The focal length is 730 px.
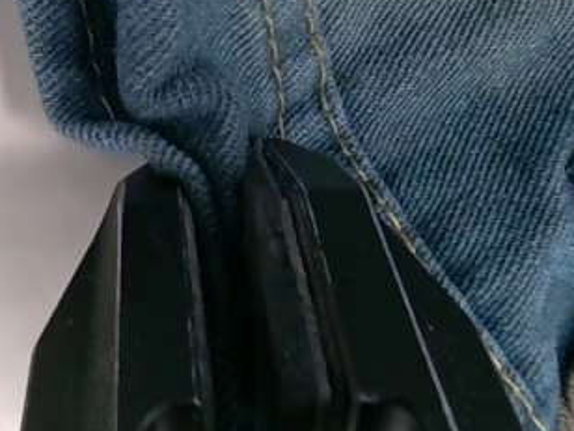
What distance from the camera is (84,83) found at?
0.082 m

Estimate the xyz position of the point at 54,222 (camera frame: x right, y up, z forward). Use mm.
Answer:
(-31, -1, 94)

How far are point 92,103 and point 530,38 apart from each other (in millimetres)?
63

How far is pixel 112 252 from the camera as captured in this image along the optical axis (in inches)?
2.69

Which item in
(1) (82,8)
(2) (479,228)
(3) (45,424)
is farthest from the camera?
(2) (479,228)

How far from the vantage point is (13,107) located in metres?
0.088

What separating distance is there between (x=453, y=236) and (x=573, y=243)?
18 millimetres

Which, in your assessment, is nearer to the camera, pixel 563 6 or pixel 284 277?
pixel 284 277

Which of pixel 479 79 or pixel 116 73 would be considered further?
pixel 479 79

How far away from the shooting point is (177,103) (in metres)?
0.080

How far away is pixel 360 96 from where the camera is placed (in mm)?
100

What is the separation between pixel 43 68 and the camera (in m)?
0.081

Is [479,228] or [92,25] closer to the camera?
[92,25]

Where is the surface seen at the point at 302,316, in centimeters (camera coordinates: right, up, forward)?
(0.1, -0.8, 6.6)

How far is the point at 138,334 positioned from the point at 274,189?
23 mm

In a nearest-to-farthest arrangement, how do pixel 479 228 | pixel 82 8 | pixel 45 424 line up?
1. pixel 45 424
2. pixel 82 8
3. pixel 479 228

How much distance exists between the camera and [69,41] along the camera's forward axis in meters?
0.080

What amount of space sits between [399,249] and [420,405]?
1.6 cm

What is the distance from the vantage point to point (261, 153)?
0.085m

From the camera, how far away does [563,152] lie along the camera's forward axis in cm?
10.8

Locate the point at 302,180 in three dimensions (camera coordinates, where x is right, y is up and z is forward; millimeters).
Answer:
(1, 4, 78)

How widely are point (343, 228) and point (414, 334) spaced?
12 millimetres
